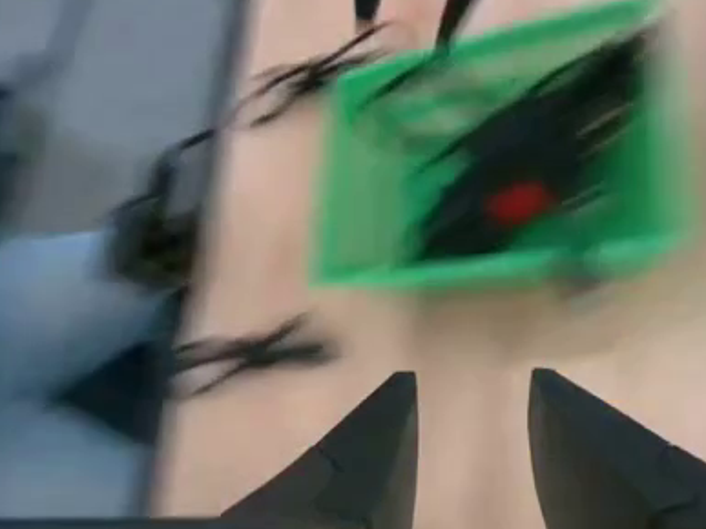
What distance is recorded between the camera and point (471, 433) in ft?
0.85

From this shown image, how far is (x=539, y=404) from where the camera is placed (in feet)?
0.30

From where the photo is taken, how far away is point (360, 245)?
0.29 m

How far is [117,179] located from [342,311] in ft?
5.02

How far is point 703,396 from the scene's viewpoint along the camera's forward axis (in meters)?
0.22

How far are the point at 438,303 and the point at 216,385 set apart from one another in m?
0.14

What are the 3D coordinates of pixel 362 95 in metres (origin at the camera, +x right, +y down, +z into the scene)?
(0.006, -0.083, 0.299)

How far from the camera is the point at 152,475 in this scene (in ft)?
1.14

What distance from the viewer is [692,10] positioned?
10.80 inches

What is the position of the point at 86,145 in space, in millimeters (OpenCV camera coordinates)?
(-771, -347, 1844)

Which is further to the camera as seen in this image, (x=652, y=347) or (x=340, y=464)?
(x=652, y=347)

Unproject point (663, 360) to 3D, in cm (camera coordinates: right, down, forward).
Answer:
(12.8, 3.9, 22.8)

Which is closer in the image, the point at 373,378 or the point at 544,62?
the point at 544,62

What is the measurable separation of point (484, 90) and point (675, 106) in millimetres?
90

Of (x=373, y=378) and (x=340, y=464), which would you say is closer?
(x=340, y=464)

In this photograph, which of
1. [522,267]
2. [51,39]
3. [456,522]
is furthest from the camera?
[51,39]

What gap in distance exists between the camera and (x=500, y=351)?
265 millimetres

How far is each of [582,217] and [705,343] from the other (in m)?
0.07

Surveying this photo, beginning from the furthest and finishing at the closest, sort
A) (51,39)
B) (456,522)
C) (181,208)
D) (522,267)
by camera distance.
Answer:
(51,39), (181,208), (456,522), (522,267)

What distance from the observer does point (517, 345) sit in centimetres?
26.2

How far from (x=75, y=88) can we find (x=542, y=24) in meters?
2.04

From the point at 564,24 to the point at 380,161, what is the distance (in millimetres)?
112

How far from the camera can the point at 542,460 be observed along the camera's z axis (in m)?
0.09
